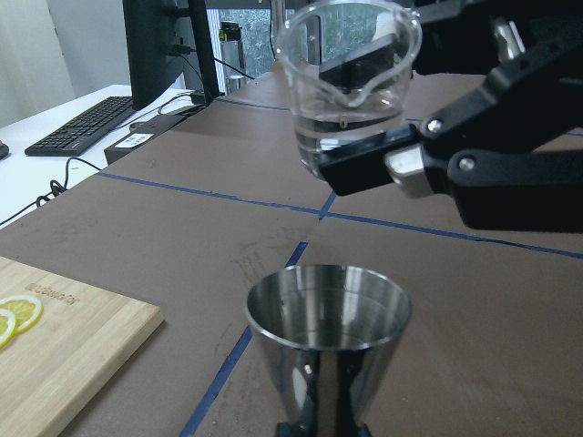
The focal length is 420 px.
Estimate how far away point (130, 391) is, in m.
0.349
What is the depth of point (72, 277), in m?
0.477
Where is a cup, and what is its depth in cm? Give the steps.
Location: (347, 52)
Opposite edges: (291, 96), (410, 68)
Span in pixels = √((410 − 291)² + (96 − 68)²) = 122 px
Actual span ≈ 4.6 cm
Depth = focal length × actual span / span in pixels = 420 × 4.6 / 122 = 15.8 cm
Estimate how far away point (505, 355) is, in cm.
36.5
